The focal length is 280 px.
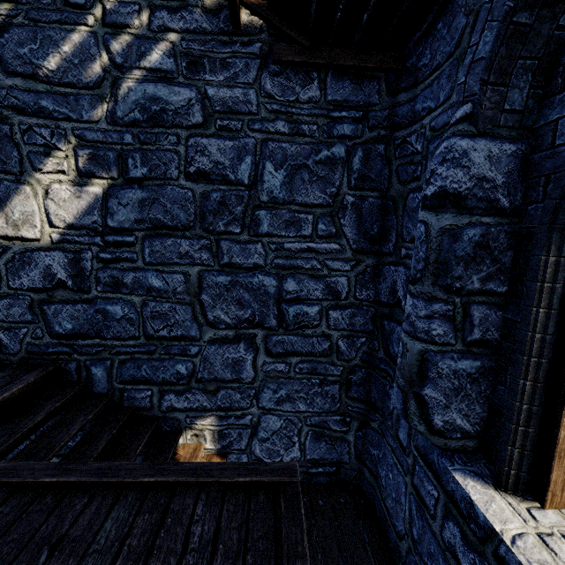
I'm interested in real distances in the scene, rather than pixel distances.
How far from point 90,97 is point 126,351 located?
330cm

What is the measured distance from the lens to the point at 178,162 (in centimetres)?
364

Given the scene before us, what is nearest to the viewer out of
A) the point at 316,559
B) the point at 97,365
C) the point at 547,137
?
the point at 547,137

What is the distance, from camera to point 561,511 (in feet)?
6.82

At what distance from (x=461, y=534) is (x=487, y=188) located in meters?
2.78

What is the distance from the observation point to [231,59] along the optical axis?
3484 millimetres

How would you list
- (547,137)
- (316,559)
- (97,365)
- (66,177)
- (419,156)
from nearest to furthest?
(547,137) → (419,156) → (316,559) → (66,177) → (97,365)

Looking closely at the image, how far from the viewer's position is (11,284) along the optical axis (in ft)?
12.4

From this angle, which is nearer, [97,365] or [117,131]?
[117,131]

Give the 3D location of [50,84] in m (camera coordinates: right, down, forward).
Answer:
(-2.82, -2.41, 3.44)

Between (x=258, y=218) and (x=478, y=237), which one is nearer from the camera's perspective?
(x=478, y=237)

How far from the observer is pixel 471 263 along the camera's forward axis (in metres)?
2.34

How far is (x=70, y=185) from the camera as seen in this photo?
11.9ft

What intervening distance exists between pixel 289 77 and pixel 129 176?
2.38 meters

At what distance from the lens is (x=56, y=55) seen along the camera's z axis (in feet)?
11.1

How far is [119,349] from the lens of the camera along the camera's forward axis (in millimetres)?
3971

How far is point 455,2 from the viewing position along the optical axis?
2.55 metres

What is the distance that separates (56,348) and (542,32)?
594cm

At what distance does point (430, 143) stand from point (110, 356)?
15.6 feet

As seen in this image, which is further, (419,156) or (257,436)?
(257,436)

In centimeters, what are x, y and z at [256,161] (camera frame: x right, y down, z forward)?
(-34, -157, 368)

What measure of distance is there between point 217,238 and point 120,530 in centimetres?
295

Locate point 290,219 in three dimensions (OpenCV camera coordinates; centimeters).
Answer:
(11, -85, 381)
